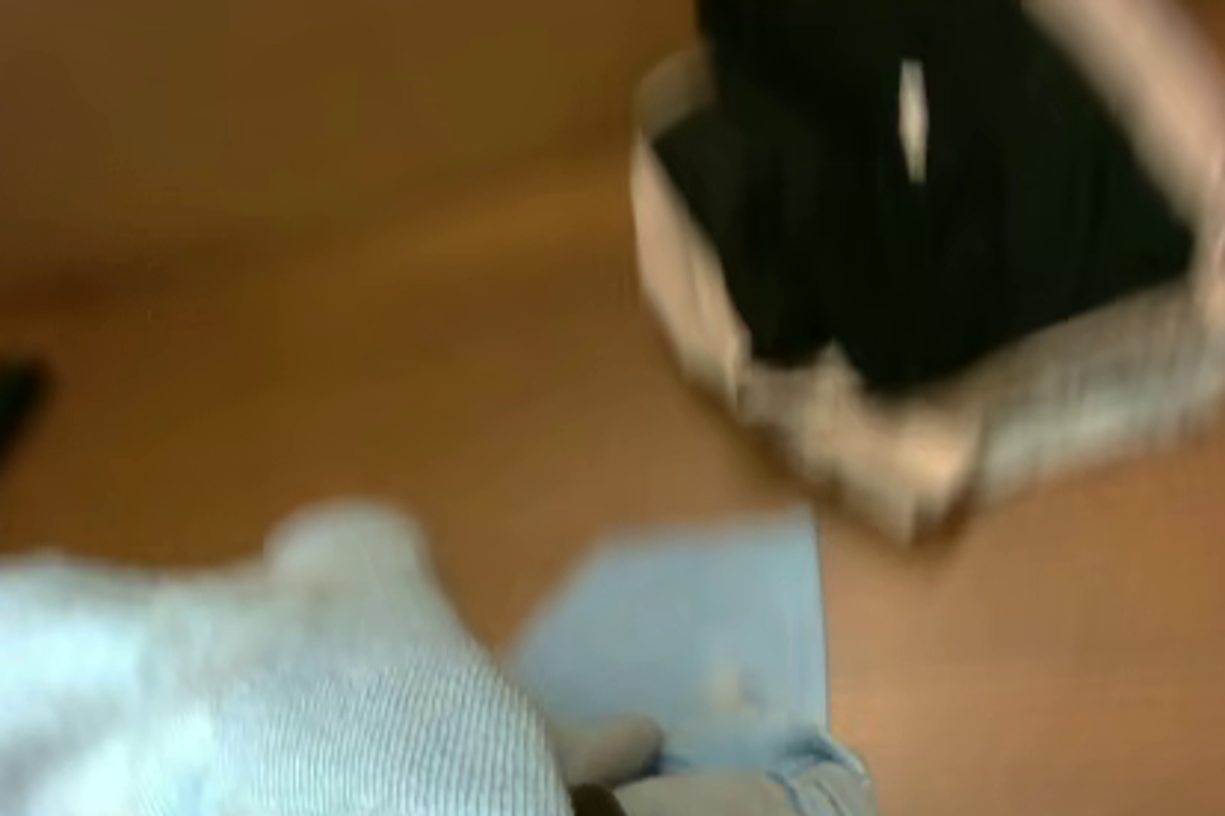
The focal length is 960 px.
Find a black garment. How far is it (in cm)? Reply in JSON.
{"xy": [906, 267], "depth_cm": 41.8}
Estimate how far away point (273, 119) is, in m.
0.580
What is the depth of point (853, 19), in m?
0.432
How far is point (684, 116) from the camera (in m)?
0.485
